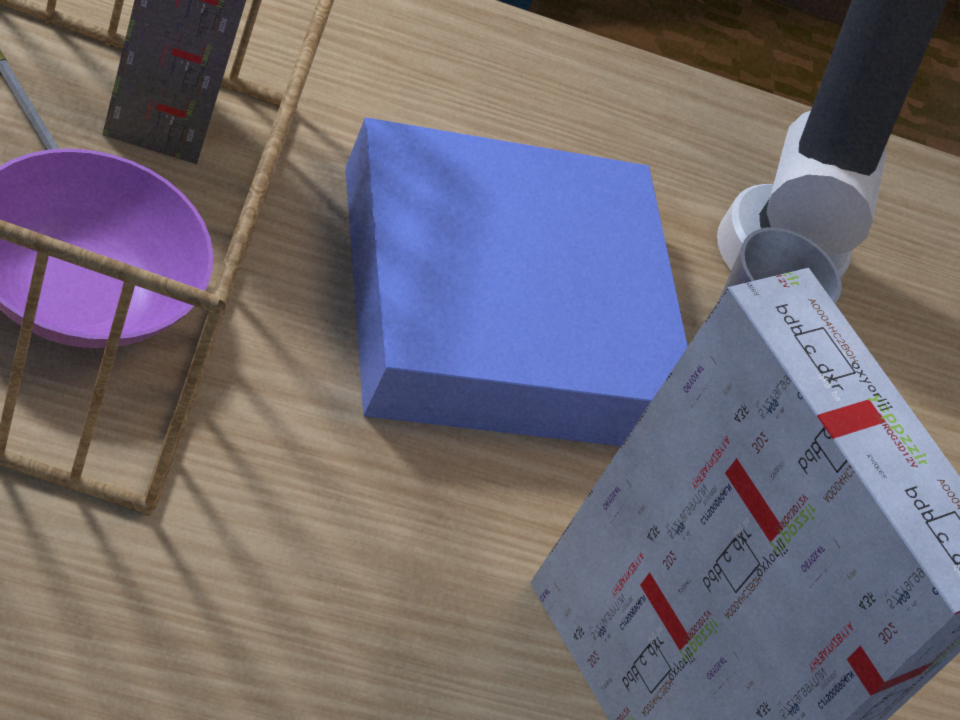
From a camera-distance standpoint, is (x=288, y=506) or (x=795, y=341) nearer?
(x=795, y=341)

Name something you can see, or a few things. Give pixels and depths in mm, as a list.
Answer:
- box [507, 285]: 1232 mm

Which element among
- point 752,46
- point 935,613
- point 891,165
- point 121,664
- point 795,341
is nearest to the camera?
point 935,613

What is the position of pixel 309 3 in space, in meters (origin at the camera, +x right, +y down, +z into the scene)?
(-0.136, -0.284, 1.430)

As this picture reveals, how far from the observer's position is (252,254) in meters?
1.247

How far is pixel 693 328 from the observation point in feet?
4.416

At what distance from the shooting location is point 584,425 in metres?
1.225

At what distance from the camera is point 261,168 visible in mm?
1009

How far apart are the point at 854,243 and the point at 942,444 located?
0.168m

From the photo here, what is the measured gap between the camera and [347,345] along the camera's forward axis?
4.019 feet

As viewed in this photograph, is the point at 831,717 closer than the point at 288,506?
Yes

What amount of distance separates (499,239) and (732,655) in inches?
15.13

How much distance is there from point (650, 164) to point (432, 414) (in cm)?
35.8

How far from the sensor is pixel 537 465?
47.84 inches

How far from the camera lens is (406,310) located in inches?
46.74

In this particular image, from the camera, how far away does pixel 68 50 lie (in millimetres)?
1310

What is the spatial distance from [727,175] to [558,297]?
0.293 m

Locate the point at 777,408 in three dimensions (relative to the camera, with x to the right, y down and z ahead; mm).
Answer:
(152, 25, 918)
